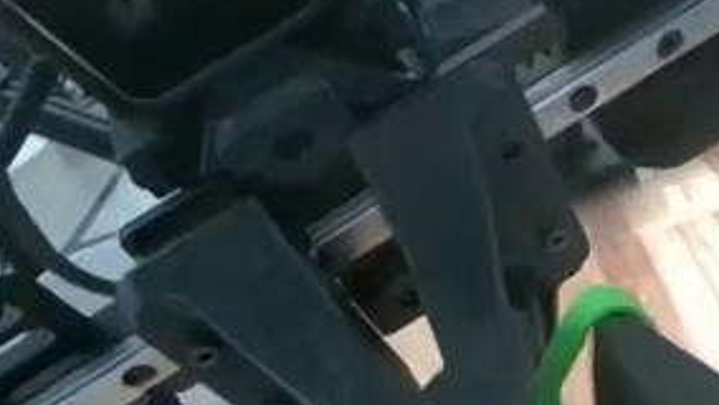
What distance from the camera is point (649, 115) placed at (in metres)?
0.17

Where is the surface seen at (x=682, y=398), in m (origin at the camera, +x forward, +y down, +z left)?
(0.075, 0.019, -0.031)

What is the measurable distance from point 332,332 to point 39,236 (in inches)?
19.73

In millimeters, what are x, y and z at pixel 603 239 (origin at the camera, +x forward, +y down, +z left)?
(477, 22, -147)

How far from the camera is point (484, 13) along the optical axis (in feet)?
0.48

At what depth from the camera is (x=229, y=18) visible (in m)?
0.14

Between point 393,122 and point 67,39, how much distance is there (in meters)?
0.05

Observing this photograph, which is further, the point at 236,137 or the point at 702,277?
the point at 702,277

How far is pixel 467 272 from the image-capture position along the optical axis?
5.07 inches

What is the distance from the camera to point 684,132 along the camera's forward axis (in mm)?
168

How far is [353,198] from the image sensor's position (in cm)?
15.6

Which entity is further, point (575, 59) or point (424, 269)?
point (575, 59)

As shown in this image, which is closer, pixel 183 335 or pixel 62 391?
pixel 183 335

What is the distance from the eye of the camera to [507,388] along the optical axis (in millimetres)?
79

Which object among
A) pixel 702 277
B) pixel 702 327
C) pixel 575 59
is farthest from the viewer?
pixel 702 277

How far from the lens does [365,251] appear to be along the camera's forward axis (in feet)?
0.52

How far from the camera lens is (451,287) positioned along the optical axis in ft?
0.42

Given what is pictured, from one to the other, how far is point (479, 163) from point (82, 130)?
44.0 cm

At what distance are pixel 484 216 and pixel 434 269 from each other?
0.01 metres

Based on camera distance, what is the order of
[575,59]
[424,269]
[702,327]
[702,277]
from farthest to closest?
[702,277]
[702,327]
[575,59]
[424,269]

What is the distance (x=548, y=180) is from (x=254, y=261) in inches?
2.05

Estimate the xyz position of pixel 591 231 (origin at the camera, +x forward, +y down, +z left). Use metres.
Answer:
(0.490, 0.018, -0.143)

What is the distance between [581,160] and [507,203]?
0.41 metres
